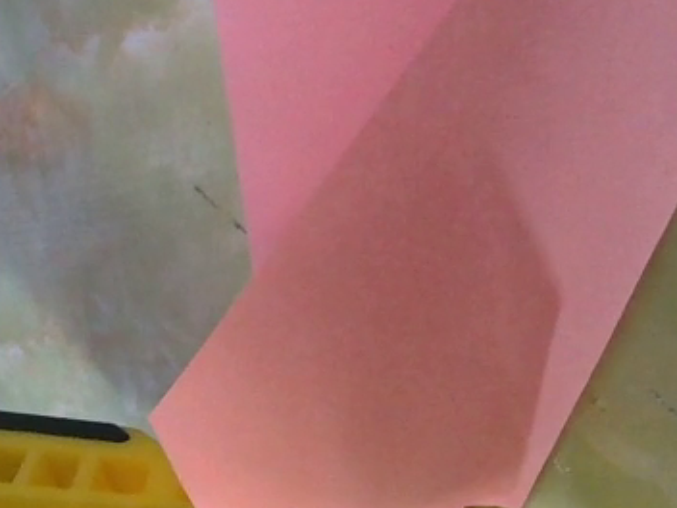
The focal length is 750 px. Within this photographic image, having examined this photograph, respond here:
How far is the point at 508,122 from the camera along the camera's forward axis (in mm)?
88

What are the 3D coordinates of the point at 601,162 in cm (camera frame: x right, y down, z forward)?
(2.9, -1.0, 8.1)

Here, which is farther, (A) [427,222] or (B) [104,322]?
(B) [104,322]

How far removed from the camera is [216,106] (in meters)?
0.13

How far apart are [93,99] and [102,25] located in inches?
0.70

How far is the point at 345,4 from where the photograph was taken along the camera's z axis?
10.2 centimetres

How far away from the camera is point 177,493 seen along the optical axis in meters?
0.14

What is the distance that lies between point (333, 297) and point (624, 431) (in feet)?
0.17

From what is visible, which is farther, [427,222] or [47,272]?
[47,272]

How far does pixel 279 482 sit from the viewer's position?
0.481 feet

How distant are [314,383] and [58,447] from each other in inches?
2.21

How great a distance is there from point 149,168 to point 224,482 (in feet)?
0.21

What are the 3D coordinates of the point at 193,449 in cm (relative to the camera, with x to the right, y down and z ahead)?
(-3.0, 4.0, 15.5)

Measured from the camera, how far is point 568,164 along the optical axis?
84 millimetres

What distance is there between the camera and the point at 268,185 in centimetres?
12.6

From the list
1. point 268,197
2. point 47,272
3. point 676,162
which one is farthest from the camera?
point 47,272

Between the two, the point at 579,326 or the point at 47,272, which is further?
the point at 47,272

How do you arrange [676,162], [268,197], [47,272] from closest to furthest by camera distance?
[676,162] < [268,197] < [47,272]

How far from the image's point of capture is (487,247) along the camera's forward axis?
96 millimetres

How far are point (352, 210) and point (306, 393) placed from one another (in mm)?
40

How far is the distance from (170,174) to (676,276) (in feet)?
0.33

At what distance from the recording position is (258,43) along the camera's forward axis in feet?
0.39

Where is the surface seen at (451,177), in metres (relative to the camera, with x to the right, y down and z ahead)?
(0.015, -0.010, 0.097)
